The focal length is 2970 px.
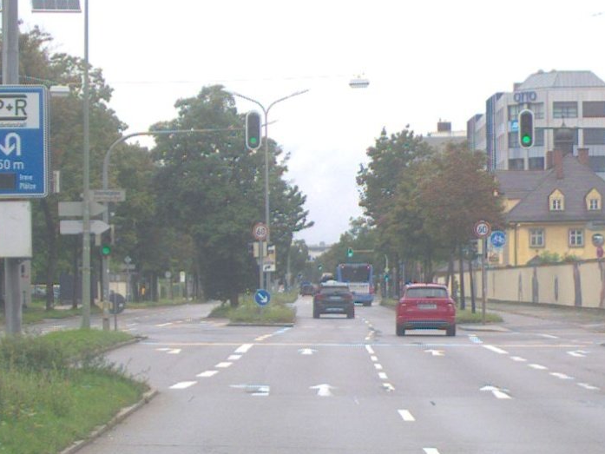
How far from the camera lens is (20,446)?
22.9 m

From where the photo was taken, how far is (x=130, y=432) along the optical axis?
30.4m

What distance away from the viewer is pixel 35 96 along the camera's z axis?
39.9 metres

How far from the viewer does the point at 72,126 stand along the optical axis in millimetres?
39979

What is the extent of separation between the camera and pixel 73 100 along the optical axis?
130ft

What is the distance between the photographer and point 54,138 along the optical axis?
131 ft

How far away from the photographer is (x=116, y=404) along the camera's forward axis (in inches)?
1279

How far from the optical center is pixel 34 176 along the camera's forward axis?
131 feet
